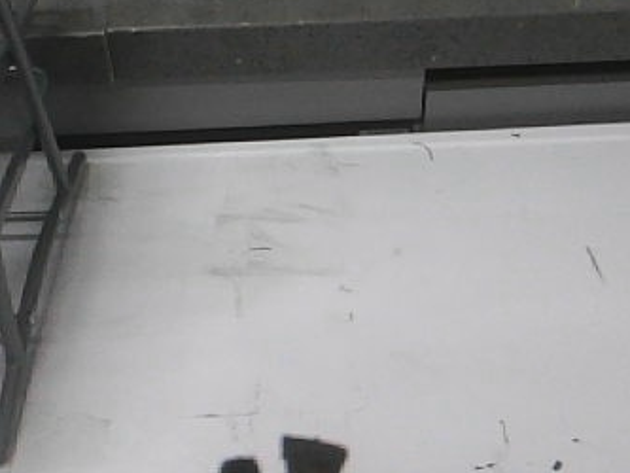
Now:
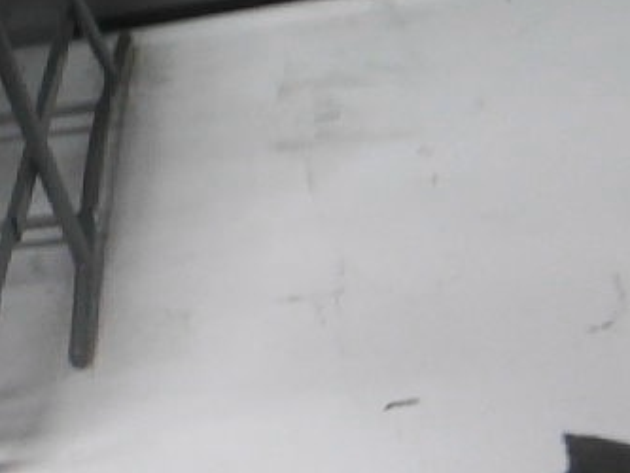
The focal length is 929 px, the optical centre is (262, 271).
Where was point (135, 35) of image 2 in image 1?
[89, 154]
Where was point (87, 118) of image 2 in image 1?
[36, 226]
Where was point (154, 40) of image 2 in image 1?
[106, 161]
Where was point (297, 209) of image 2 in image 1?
[224, 329]
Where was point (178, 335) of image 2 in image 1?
[99, 438]
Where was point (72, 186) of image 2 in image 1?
[15, 288]
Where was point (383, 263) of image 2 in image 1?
[297, 388]
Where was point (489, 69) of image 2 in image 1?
[408, 221]
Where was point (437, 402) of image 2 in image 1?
out of view
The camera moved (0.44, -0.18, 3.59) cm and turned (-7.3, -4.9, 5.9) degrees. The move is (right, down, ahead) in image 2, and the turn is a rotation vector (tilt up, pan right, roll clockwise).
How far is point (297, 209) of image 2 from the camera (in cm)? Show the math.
Same point in image 1: (224, 329)
Lens distortion: small
Without the rotation = (224, 329) rotated by (7.3, 4.9, -5.9) degrees = (304, 210)
Parallax in x = 304 - 297 = 7 px, too small to triangulate
Estimated depth ≈ 50.0 cm
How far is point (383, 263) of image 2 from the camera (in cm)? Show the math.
Same point in image 1: (297, 388)
Lens distortion: small
Without the rotation = (297, 388) rotated by (7.3, 4.9, -5.9) degrees = (382, 261)
Parallax in y = 261 - 263 = -2 px, too small to triangulate
Estimated depth ≈ 46.3 cm
